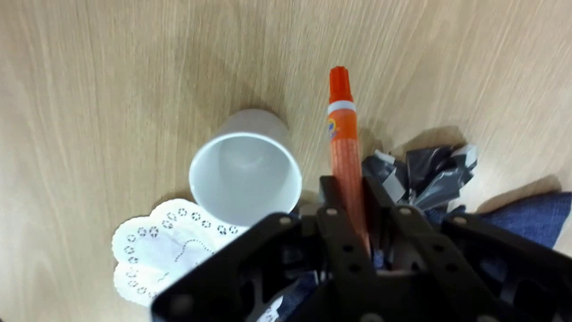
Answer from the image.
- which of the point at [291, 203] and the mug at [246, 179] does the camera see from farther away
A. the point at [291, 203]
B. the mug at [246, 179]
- B
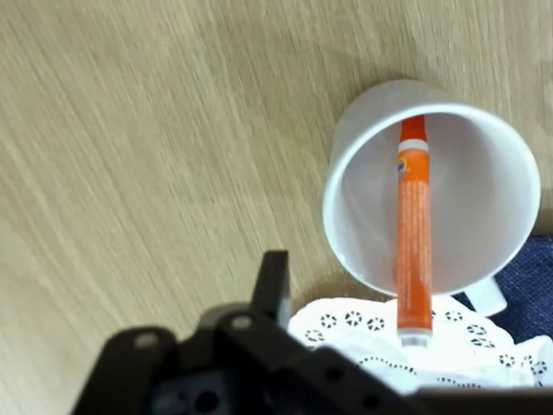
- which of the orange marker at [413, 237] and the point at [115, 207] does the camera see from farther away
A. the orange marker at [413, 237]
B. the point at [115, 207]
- B
